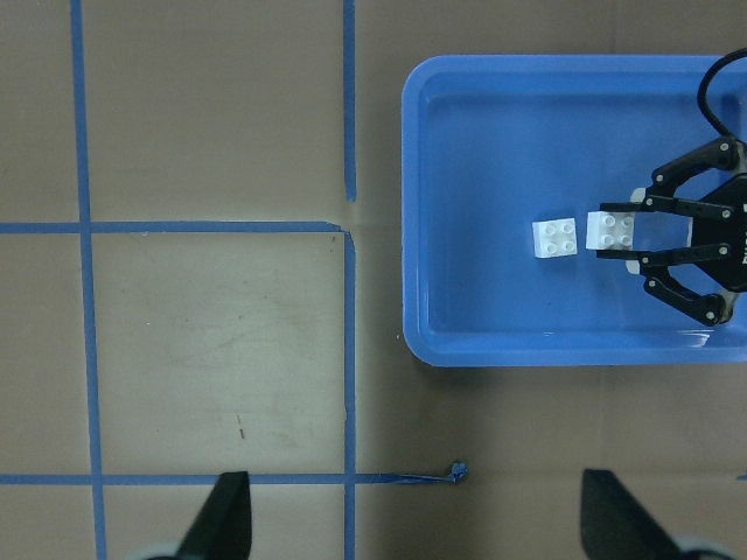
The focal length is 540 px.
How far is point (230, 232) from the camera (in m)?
0.496
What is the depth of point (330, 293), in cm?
50.2
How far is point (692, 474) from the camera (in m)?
0.523
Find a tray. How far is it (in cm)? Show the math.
Pixel: (517, 140)
Edge pixels: (573, 56), (575, 364)
Size in pixels = √((575 − 573)² + (364 − 56)²) = 308 px
True size ≈ 26.4 cm
Depth = focal length × true size / size in pixels = 540 × 26.4 / 308 = 46.3 cm
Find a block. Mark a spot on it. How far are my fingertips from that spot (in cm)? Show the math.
Where the fingertips would meet: at (418, 476), depth ≈ 16.0 cm
Block: at (553, 236), depth ≈ 47.9 cm
Ahead = object depth − fingertip depth = 47.9 − 16.0 = 31.9 cm
Right of the fingertips ≈ 14.4 cm
Down from the fingertips ≈ -9.8 cm
Distance = √(ahead² + right² + down²) = √(31.9² + 14.4² + (-9.8)²) = 36.3 cm
